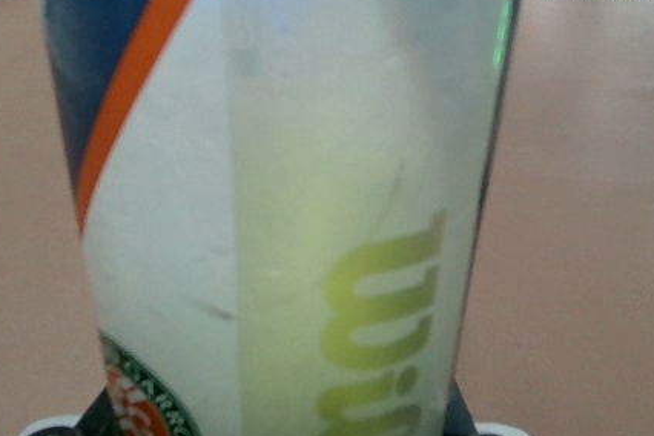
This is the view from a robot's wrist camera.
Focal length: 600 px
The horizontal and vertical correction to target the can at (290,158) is 0.2 inches right and 2.8 inches up.
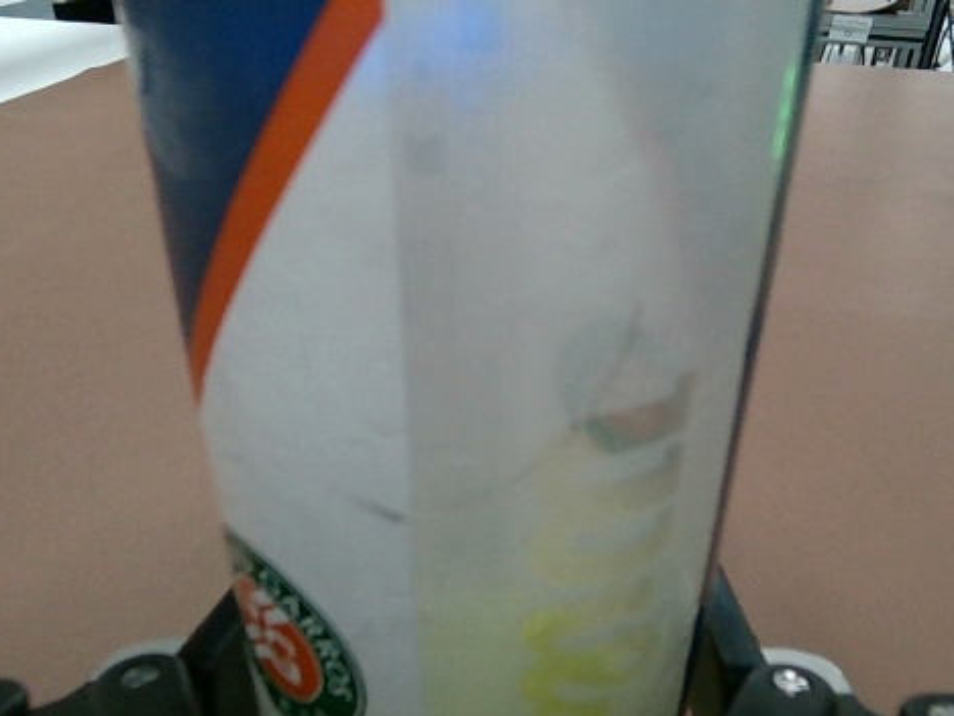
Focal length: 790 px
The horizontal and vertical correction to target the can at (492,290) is 0.3 inches right and 2.9 inches up.
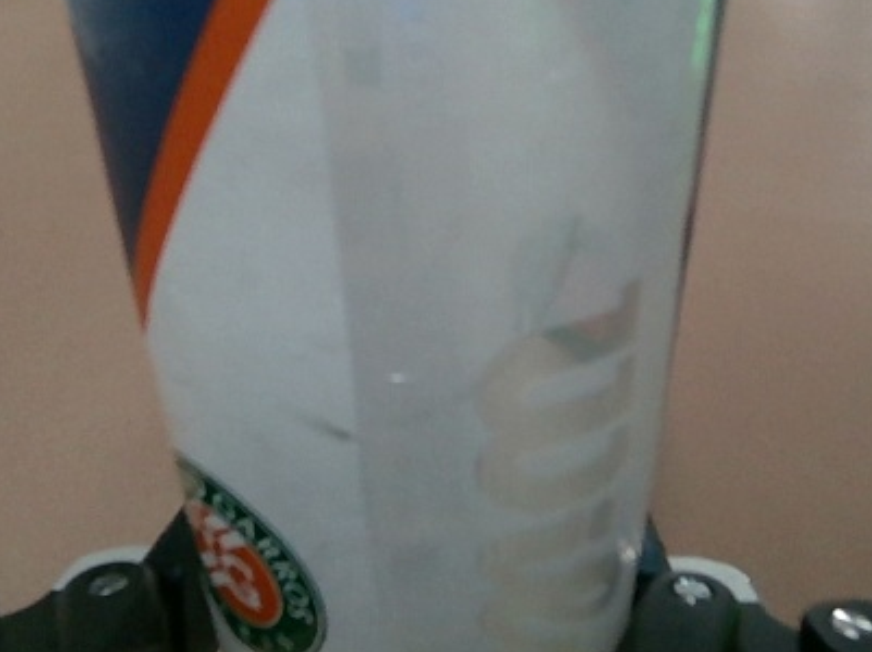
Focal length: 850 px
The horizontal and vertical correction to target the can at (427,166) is 0.2 inches right and 2.9 inches up.
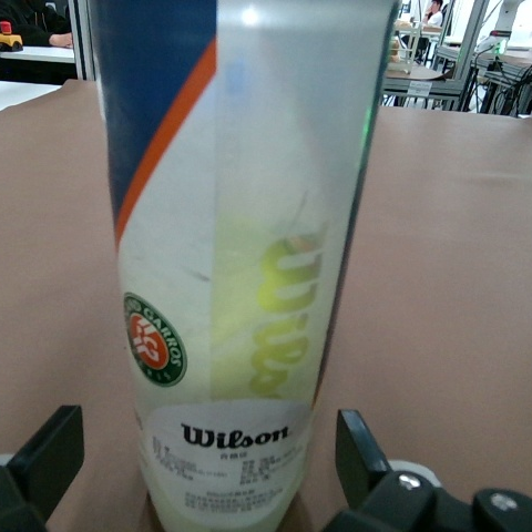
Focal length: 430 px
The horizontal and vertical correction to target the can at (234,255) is 0.4 inches right and 2.8 inches up.
